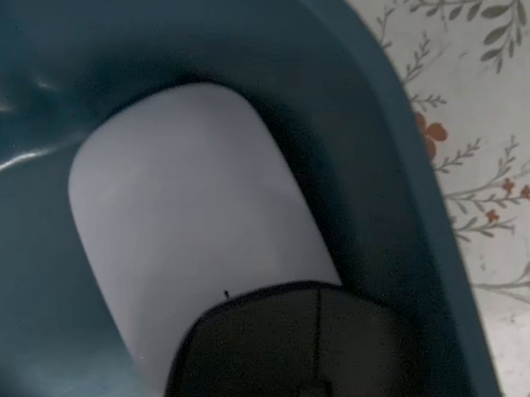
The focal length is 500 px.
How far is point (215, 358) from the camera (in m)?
0.09
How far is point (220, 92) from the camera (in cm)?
13.0
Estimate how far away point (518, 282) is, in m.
0.16
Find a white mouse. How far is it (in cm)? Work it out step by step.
Position in the image: (195, 222)
Opposite edges: (96, 277), (293, 177)
Size in the image = sqrt((293 - 96)^2 + (277 - 177)^2) = 221 px
Real size: about 5.6 cm
Distance from the camera = focal length * real size / size in the image = 500 * 5.6 / 221 = 12.7 cm
